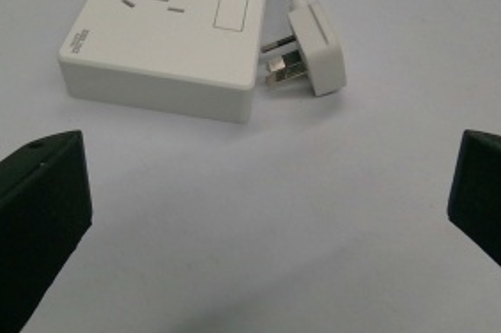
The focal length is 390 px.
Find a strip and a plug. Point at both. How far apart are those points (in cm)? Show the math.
Strip: pixel (170, 16), depth ≈ 18.3 cm
Plug: pixel (316, 50), depth ≈ 16.9 cm
Difference across the image ≈ 6.9 cm
Depth difference = 18.3 − 16.9 = 1.4 cm
Total distance = √(difference across the image² + depth difference²) = √(6.9² + 1.4²) = 7.0 cm
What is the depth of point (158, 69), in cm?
16.5
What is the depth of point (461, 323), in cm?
14.3
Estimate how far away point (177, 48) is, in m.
0.17
